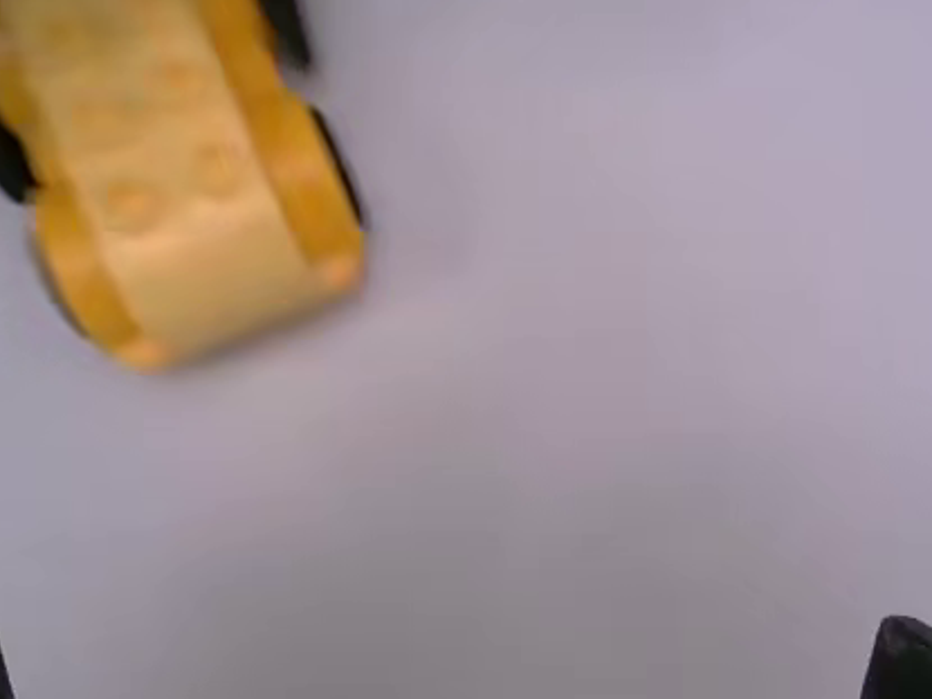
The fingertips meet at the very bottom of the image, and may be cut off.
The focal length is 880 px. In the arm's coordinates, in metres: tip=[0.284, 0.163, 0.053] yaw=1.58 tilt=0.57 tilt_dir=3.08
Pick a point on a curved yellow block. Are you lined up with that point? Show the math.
Curved yellow block: at (194, 216)
Going straight down, the gripper lands at: (422, 566)
Offset right in the picture ≈ -0.039 m
Offset up in the picture ≈ 0.064 m
Picture right, in the arm's axes = (cos(yaw), sin(yaw)) = (cos(1.58), sin(1.58)) = (-0.009, 1.000)
Picture up, in the arm's axes = (-sin(yaw), cos(yaw)) = (-1.000, -0.009)
Move = offset right × picture right + offset up × picture up = -0.039 × (-0.009, 1.000) + 0.064 × (-1.000, -0.009) = (-0.064, -0.040) m
Goal = tip + move = (0.284, 0.163) + (-0.064, -0.040) = (0.220, 0.123) m
Length of the move = √((-0.064)² + (-0.040)²) = 0.075 m
Lined up (within 0.02 m)? 0.075 ≥ 0.02, so no
